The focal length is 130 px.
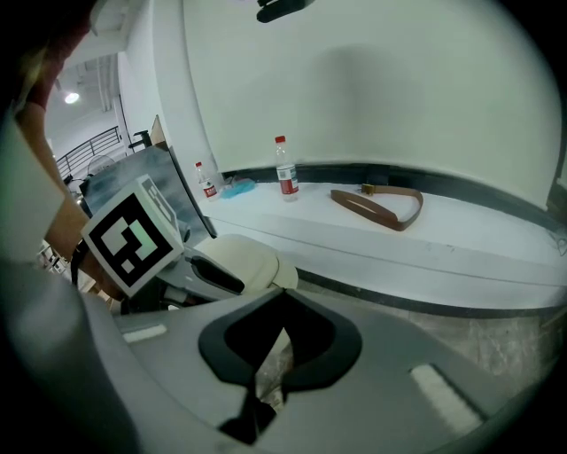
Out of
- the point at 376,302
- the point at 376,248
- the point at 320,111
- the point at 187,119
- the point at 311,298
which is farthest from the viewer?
the point at 187,119

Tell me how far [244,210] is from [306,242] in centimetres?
27.6

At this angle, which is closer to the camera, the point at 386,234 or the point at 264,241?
the point at 386,234

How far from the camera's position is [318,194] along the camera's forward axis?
1.636 feet

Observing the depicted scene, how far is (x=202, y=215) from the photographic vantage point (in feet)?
2.651

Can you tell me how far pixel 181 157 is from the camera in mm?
599

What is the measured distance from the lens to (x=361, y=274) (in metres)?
0.395

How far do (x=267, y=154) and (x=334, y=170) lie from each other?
299 mm

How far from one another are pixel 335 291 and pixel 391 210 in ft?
1.351

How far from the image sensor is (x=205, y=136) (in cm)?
67.1

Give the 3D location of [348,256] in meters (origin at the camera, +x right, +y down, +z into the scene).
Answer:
(0.193, 0.100, 0.380)

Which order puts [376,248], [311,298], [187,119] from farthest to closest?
[187,119], [376,248], [311,298]

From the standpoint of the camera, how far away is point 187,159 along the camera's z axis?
2.069 ft

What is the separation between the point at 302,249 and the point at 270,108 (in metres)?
0.551

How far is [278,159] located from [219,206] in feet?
1.342

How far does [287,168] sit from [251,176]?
1.501ft

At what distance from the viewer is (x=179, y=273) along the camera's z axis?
0.353ft

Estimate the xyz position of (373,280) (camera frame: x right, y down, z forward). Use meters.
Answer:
(0.297, 0.191, 0.384)

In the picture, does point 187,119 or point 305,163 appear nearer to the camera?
point 305,163

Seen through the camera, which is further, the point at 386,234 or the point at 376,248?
the point at 376,248

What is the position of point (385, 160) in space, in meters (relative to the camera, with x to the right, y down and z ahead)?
(0.311, -0.198, 0.332)

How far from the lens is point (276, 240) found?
0.529 meters

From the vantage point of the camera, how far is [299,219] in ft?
1.301
